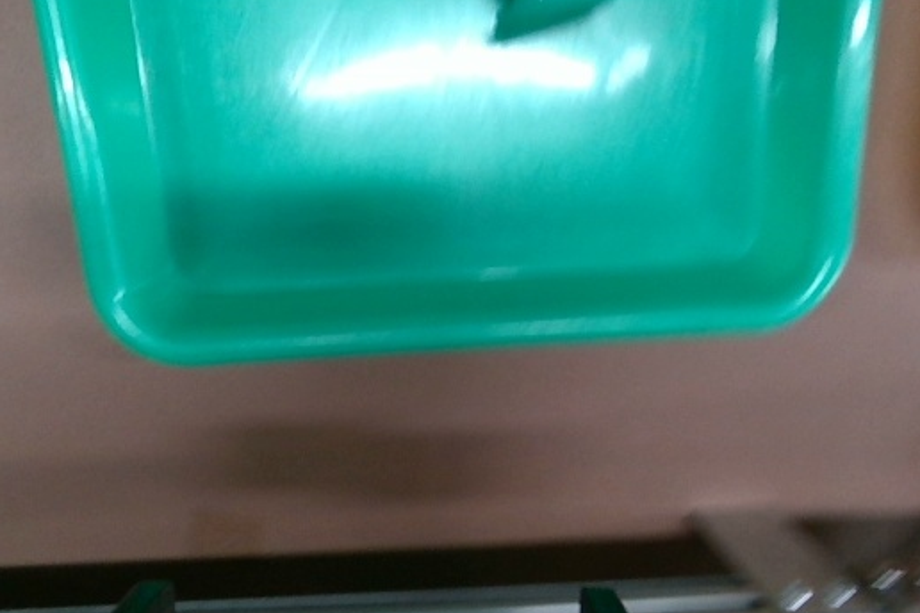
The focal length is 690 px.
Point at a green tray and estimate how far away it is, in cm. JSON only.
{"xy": [314, 164], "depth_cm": 23.7}
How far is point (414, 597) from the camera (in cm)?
23.6
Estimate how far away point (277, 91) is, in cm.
23.0
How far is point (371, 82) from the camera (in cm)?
23.0
